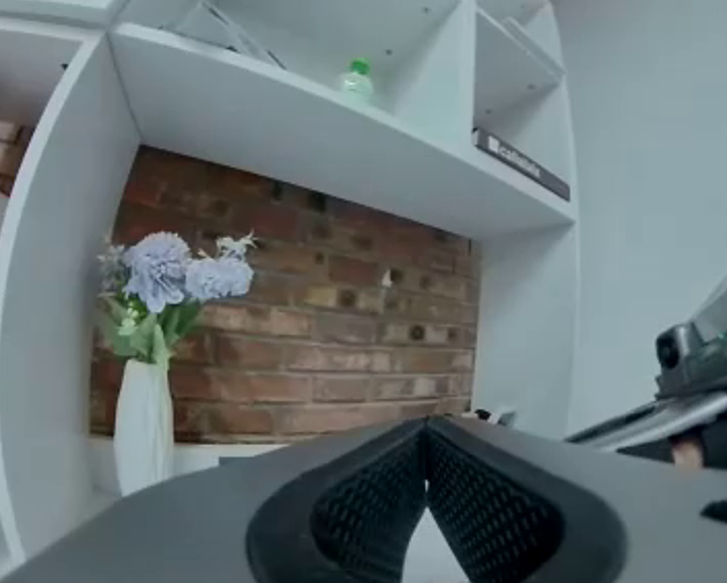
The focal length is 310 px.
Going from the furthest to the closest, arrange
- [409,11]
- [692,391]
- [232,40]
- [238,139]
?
[409,11] → [238,139] → [232,40] → [692,391]

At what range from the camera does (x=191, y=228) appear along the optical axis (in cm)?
50.5

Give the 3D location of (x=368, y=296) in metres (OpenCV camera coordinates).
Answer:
(0.010, 0.011, 0.637)

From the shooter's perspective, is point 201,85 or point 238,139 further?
point 238,139

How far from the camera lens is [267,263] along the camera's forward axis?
55.8 cm

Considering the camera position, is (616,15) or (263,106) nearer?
(263,106)

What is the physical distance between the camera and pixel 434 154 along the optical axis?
1.154ft

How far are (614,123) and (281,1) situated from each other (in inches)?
26.12

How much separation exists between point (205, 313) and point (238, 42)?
1.334 ft

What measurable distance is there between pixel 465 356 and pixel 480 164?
0.511 metres

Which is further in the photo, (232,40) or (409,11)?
(409,11)

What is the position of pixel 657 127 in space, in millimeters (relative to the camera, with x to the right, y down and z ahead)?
(494, -282, 342)

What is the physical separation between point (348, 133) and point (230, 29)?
16.5 cm

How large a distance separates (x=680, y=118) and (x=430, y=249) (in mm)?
571

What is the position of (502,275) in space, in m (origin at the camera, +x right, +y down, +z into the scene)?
(0.299, -0.032, 0.623)

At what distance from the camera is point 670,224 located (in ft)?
1.077

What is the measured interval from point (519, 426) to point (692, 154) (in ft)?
1.913

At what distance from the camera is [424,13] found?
0.419 meters

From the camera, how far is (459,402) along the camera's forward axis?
0.728 m

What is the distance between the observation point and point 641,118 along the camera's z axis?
368 millimetres

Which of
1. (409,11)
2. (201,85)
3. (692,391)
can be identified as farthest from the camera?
(409,11)

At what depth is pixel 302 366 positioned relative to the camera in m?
0.578

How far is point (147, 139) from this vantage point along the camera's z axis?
396mm
